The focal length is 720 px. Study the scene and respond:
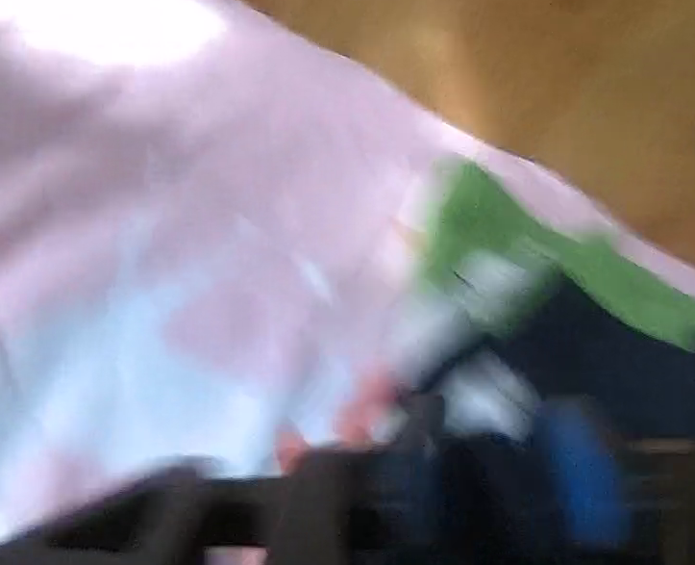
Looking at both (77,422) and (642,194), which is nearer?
(77,422)

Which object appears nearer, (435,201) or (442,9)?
(435,201)

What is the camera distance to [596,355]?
30.6 centimetres

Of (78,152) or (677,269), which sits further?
(677,269)

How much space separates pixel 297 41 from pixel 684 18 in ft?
0.78

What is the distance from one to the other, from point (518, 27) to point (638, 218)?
6.40 inches

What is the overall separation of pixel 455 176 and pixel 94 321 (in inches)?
8.04

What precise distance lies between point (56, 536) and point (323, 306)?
21.7 cm

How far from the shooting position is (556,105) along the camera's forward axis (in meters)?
0.44

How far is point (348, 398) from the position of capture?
0.26 m

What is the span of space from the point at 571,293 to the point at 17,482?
0.25 meters

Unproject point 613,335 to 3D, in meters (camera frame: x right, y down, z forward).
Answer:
(0.124, 0.026, 0.320)

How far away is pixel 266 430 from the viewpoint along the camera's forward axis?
242 millimetres

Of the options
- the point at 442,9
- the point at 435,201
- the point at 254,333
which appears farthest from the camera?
the point at 442,9

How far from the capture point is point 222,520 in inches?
3.35

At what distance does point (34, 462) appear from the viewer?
20.0 centimetres

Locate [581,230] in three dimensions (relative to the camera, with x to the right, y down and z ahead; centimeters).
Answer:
(14.6, -3.2, 43.1)

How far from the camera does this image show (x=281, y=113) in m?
0.37

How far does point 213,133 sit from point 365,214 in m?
0.08

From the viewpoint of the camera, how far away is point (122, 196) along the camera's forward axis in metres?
0.28

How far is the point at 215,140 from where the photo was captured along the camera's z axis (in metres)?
0.33

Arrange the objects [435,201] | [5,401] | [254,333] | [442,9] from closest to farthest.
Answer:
1. [5,401]
2. [254,333]
3. [435,201]
4. [442,9]

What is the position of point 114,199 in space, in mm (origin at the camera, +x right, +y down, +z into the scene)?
(-95, -31, 277)
